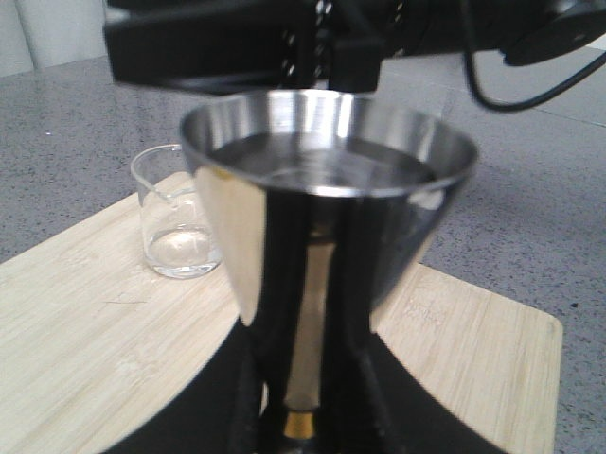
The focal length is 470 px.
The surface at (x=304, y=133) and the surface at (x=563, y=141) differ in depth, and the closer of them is the surface at (x=304, y=133).
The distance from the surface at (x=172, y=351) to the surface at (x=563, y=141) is 0.519 m.
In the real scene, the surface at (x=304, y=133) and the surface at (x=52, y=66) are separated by 0.600 m, point to point.
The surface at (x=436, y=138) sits 0.096 m from the camera.
